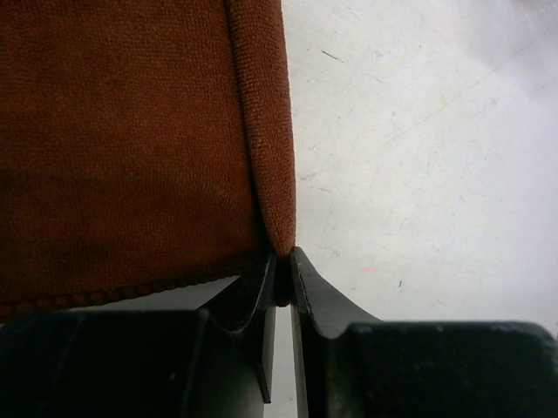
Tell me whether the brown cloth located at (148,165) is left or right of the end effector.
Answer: For the brown cloth located at (148,165), it's left.
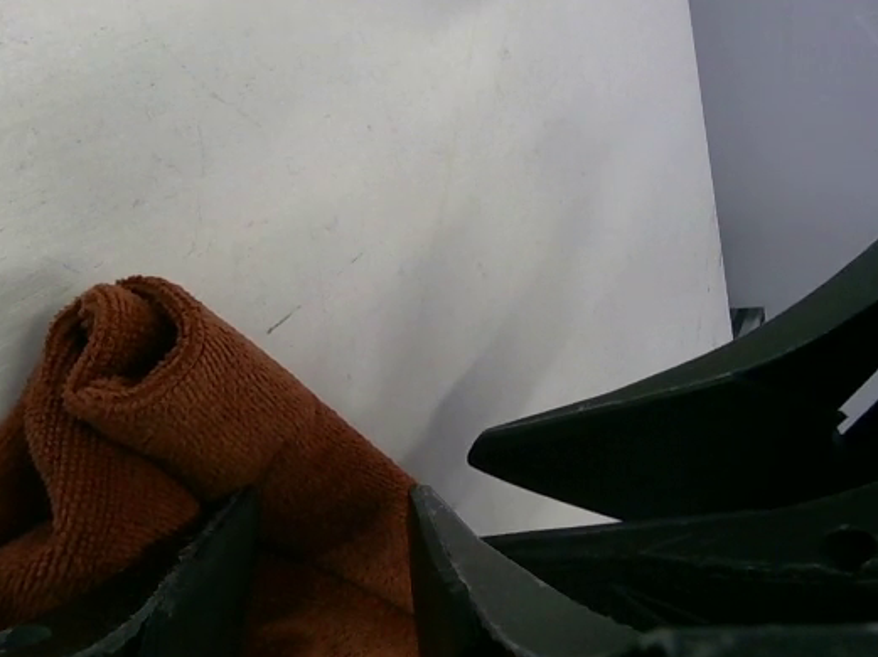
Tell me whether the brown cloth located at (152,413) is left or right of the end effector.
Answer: For the brown cloth located at (152,413), it's left.
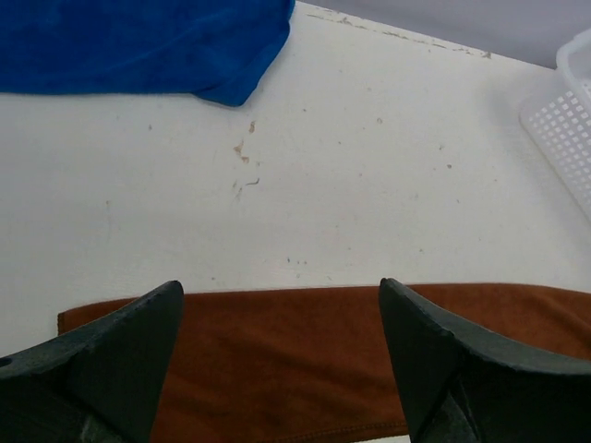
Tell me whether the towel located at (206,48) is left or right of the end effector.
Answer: For the towel located at (206,48), it's left.
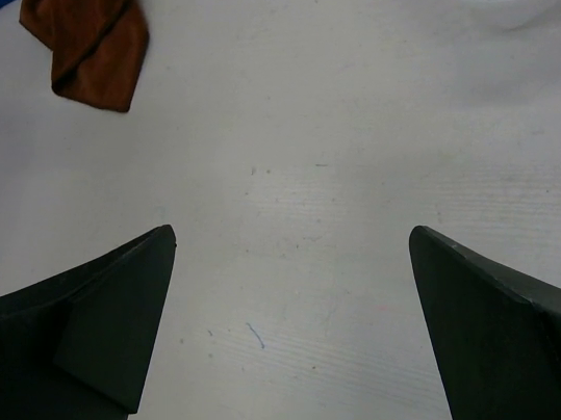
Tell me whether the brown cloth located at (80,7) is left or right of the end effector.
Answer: For the brown cloth located at (80,7), it's left.
